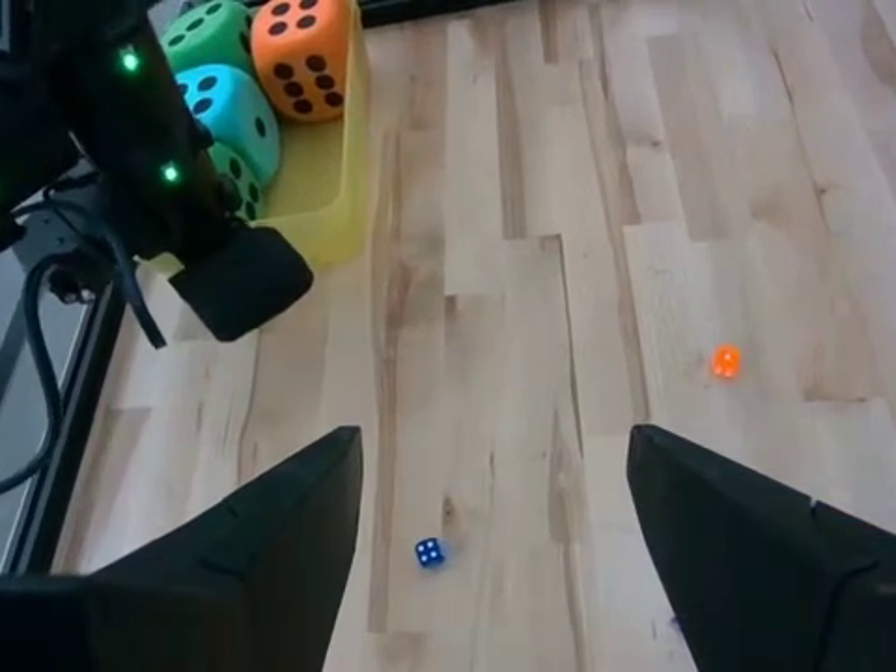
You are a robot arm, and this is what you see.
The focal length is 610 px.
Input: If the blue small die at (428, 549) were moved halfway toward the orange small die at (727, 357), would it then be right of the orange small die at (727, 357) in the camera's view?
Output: no
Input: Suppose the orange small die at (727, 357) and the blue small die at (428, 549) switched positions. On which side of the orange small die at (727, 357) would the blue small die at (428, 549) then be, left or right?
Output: right
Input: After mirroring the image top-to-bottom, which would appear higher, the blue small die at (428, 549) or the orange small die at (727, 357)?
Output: the blue small die
